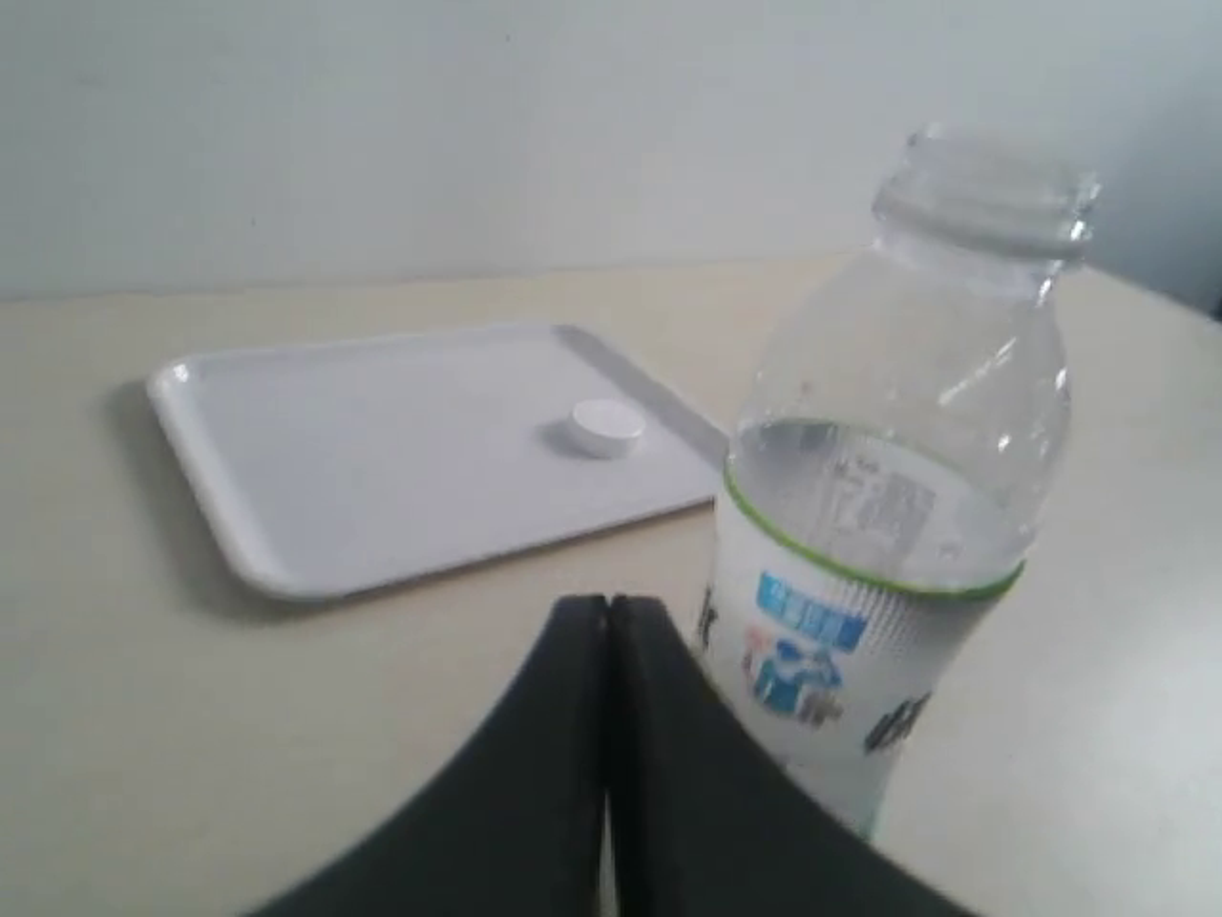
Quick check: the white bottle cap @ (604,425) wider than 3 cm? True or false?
true

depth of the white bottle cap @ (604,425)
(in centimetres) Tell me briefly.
The camera is 50.7 cm from the white bottle cap @ (604,425).

